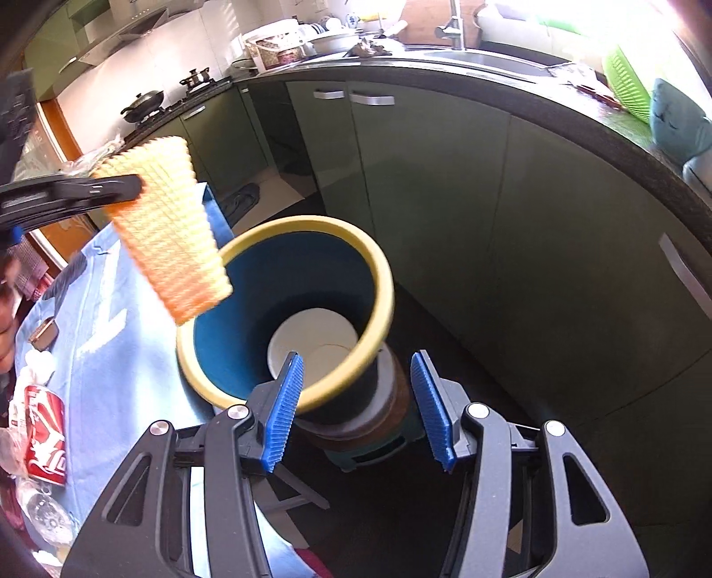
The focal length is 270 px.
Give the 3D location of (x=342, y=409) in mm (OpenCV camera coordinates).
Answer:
(-15, 166, 366)

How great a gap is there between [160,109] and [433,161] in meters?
1.894

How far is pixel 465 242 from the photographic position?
49.8 centimetres

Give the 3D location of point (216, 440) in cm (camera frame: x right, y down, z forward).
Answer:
(-3.8, 4.1, 6.1)

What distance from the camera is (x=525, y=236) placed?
351mm

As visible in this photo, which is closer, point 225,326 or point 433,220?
point 225,326

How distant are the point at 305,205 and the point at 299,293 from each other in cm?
121.0

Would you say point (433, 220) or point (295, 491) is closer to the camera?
point (433, 220)

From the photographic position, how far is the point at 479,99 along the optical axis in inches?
10.50

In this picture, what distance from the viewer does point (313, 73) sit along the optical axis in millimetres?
544

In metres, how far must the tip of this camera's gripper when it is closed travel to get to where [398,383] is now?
0.372

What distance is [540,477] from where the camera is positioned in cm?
5.0

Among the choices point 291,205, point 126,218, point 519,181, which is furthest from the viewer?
point 291,205

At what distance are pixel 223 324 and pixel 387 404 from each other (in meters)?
0.289

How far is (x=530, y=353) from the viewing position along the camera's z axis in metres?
0.478

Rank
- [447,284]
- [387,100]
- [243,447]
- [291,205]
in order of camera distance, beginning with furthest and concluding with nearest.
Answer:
[291,205], [447,284], [387,100], [243,447]

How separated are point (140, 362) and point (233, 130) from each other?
1.746 meters

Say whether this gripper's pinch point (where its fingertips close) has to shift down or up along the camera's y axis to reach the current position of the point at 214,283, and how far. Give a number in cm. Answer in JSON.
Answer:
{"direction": "up", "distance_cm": 4.3}

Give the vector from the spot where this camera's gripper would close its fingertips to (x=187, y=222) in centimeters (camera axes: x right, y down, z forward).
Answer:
(-11.3, -8.4, 2.7)

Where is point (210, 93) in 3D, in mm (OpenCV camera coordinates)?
(-865, -1206, 1158)

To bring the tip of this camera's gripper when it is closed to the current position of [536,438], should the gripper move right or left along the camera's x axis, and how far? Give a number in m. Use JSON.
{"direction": "right", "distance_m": 0.057}

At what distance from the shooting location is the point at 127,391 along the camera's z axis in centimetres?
16.4

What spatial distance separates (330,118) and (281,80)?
32.5 centimetres

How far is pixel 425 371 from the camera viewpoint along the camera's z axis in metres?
0.100

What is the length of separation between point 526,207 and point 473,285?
0.261 m

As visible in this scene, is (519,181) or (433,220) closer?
(519,181)

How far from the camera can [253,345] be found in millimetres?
367
